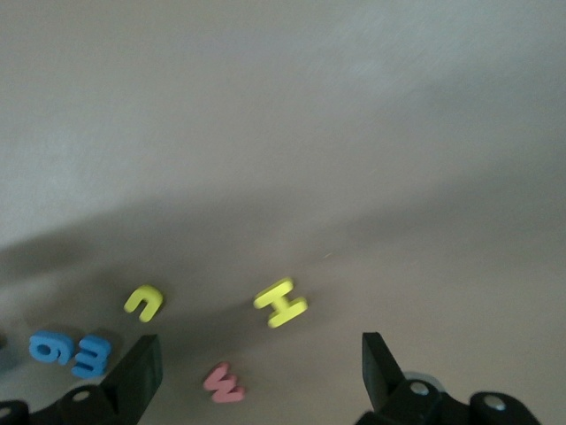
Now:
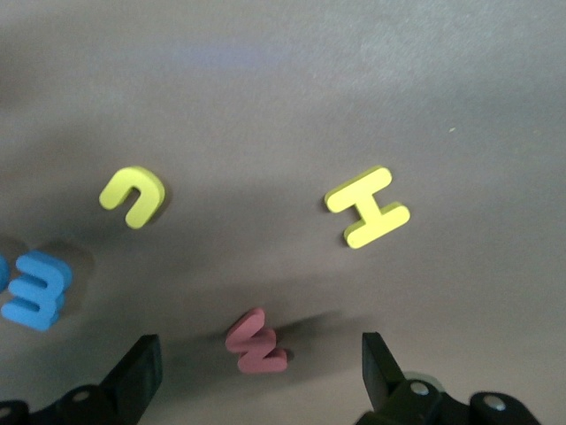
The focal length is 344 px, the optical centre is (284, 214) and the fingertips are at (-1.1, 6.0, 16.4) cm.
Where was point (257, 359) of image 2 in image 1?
[224, 393]
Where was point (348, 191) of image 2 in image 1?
[267, 295]
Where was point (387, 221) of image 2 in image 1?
[291, 312]
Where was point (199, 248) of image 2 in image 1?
[183, 330]
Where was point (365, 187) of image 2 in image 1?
[277, 292]
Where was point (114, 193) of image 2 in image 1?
[132, 304]
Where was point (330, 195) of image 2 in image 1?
[256, 298]
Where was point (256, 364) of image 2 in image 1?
[224, 397]
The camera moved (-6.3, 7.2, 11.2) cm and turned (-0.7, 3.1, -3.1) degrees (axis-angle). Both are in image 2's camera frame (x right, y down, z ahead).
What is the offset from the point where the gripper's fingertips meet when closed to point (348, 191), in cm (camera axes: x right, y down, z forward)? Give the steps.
Match in image 1: (267, 295)
Lens distortion: small
Without the rotation = (267, 295) rotated by (0.7, -3.1, 3.1) degrees = (244, 289)
Disparity in x = 244 − 348 = -104 px
Pixels from centre = 244 − 284 = -40 px
Depth = (focal length × move right − pixels from centre × move ahead) ÷ disparity = (344 × (-6.3) − (-40) × 11.2) ÷ (-104) = (-2167.2 − (-448)) ÷ (-104) = -1719.2 ÷ (-104) = 16.5 cm
Right of the camera = (x − centre x) × depth ÷ focal length = (348 − 284) × 16.5 ÷ 344 = 3.1 cm
Down from the camera = (y − centre y) × depth ÷ focal length = (191 − 214) × 16.5 ÷ 344 = -1.1 cm
From the fingertips = (right, down, depth) − fingertips = (3.1, -1.1, 16.5) − (-1.1, 6.0, 16.4) = (4.2, -7.1, 0.1) cm
If I closed now, would that point be between the fingertips? no
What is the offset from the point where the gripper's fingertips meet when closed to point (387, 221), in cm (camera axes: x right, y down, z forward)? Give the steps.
Match in image 1: (291, 312)
Lens distortion: small
Without the rotation = (291, 312) rotated by (0.7, -3.1, 3.1) degrees = (267, 307)
Disparity in x = 267 − 387 = -120 px
Pixels from centre = 267 − 284 = -17 px
Depth = (focal length × move right − pixels from centre × move ahead) ÷ disparity = (344 × (-6.3) − (-17) × 11.2) ÷ (-120) = (-2167.2 − (-190.4)) ÷ (-120) = -1976.8 ÷ (-120) = 16.5 cm
Right of the camera = (x − centre x) × depth ÷ focal length = (387 − 284) × 16.5 ÷ 344 = 4.9 cm
Down from the camera = (y − centre y) × depth ÷ focal length = (221 − 214) × 16.5 ÷ 344 = 0.3 cm
From the fingertips = (right, down, depth) − fingertips = (4.9, 0.3, 16.5) − (-1.1, 6.0, 16.4) = (6.0, -5.7, 0.1) cm
If I closed now, would that point be between the fingertips? no
